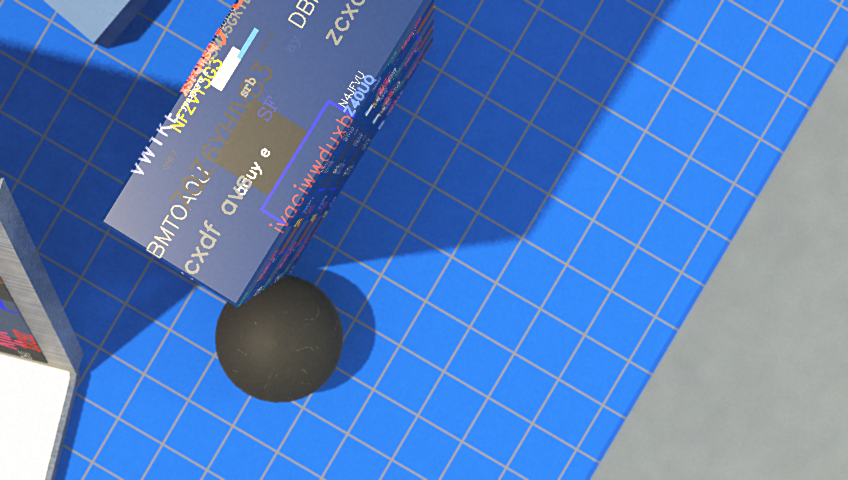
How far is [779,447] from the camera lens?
1602 mm

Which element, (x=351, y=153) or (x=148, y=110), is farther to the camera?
(x=148, y=110)

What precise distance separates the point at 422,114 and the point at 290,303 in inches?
3.37

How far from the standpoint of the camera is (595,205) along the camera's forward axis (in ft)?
2.238

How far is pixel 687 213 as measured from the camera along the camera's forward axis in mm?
682

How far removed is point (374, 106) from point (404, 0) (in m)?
0.069

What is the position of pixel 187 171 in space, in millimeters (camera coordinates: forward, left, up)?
(488, 59, 17)

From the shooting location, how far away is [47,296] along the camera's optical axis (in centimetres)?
57.9

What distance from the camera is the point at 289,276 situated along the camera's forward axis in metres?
0.658

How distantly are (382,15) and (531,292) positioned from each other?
0.705 ft

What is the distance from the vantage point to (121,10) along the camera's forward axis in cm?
65.2

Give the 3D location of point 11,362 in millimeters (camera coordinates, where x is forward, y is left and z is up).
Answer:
(672, 141, -42)

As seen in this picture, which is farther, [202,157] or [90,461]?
[90,461]

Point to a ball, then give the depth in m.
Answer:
[280, 341], 0.640 m

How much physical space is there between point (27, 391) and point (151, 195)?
20.6cm

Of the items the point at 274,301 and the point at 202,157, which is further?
the point at 274,301

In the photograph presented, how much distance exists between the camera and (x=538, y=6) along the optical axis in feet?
2.231

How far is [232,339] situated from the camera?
25.42 inches
